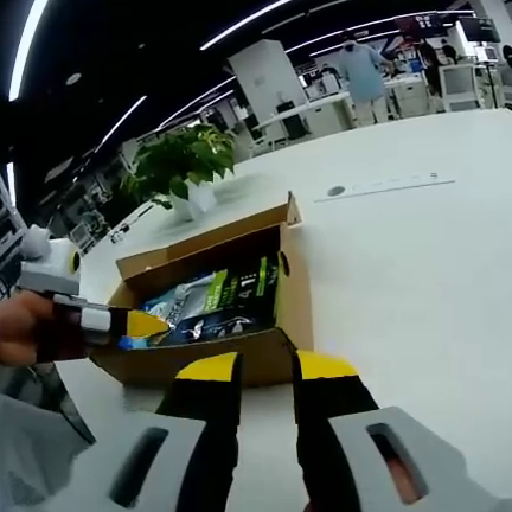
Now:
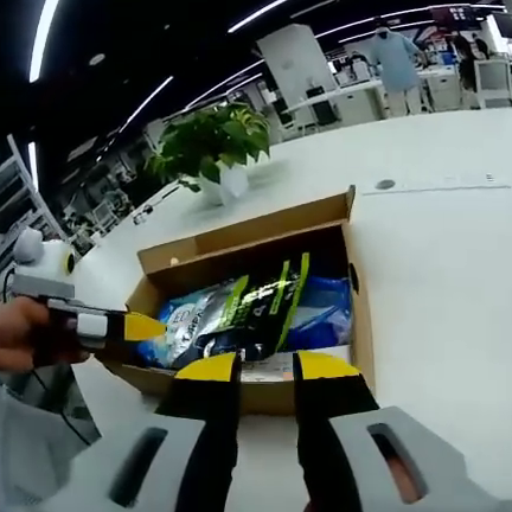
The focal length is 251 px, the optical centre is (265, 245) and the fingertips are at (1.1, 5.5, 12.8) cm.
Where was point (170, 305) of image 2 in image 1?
[145, 305]
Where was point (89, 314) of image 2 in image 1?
[93, 309]
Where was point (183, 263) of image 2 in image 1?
[155, 268]
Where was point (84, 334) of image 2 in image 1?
[88, 329]
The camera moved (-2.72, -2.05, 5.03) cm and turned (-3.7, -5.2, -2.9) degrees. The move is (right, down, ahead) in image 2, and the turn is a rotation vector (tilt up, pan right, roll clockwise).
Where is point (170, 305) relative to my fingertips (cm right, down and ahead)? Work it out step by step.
Match in image 1: (145, 305)
Lens distortion: too large to triangulate
Estimated depth ≈ 34.5 cm
Right of the camera ≈ -14.1 cm
Down from the camera ≈ 8.9 cm
Offset = (right, down, depth) - fingertips = (-14.1, 8.9, 34.5) - (1.1, 5.5, 12.8) = (-15.2, 3.4, 21.7) cm
Between the fingers? no
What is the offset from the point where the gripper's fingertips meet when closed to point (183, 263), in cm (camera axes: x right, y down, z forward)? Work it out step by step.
Match in image 1: (155, 268)
Lens distortion: too large to triangulate
Estimated depth ≈ 31.2 cm
Right of the camera ≈ -10.7 cm
Down from the camera ≈ 2.4 cm
Offset = (right, down, depth) - fingertips = (-10.7, 2.4, 31.2) - (1.1, 5.5, 12.8) = (-11.8, -3.1, 18.4) cm
Between the fingers? no
